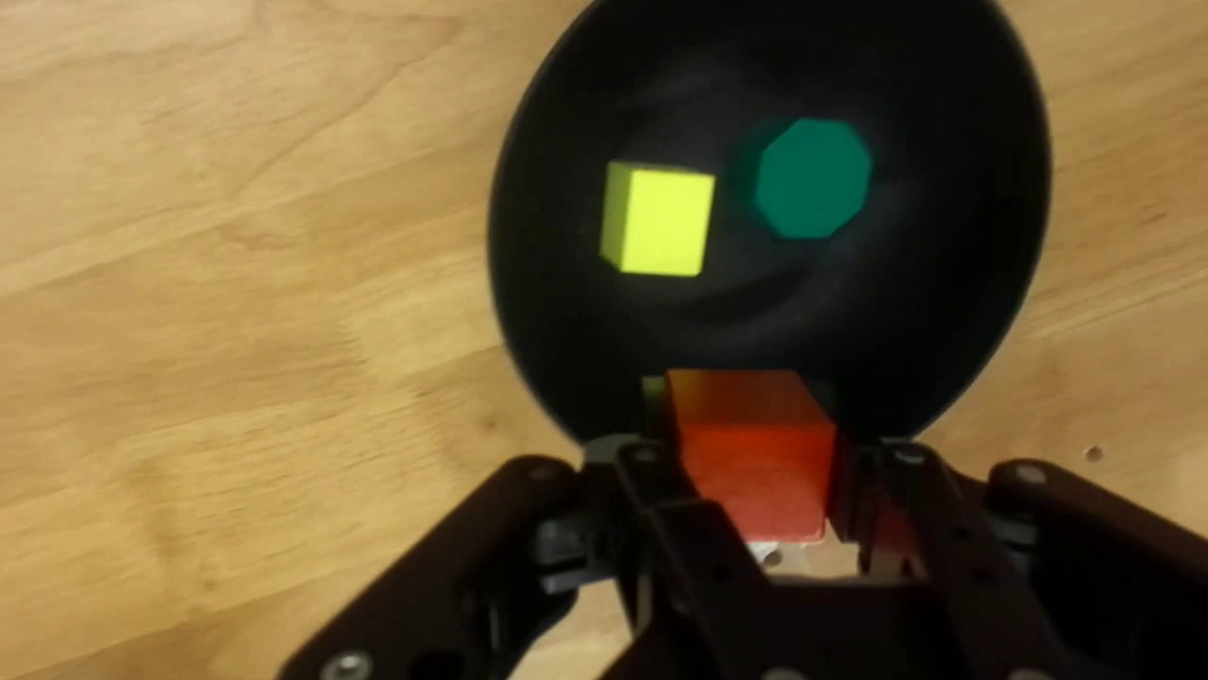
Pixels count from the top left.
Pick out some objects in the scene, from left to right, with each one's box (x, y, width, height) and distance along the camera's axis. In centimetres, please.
- black bowl: [489, 0, 561, 440], 24.5 cm
- yellow cube: [600, 162, 115, 115], 23.5 cm
- green octagonal block: [736, 119, 137, 120], 22.3 cm

